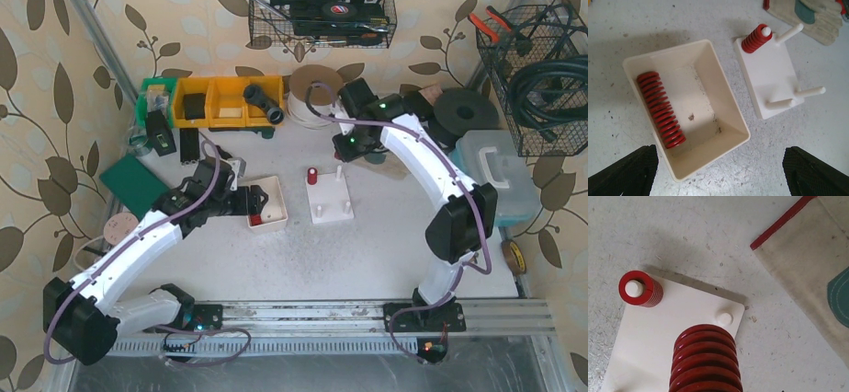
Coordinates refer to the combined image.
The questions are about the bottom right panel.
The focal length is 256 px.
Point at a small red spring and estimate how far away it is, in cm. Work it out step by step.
Location: (640, 289)
Edge pixels: (638, 304), (643, 271)
Span in the image = √((643 - 638)² + (304 - 271)²) = 33 px
Actual span ≈ 2.8 cm
Distance = focal length · actual span / span in the image = 256 · 2.8 / 33 = 21.7 cm
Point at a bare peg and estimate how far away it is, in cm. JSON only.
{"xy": [724, 317], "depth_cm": 27.4}
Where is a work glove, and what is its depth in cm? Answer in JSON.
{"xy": [845, 290], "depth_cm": 26.3}
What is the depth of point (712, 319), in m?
0.280
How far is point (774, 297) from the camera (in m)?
0.277
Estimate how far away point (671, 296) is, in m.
0.277
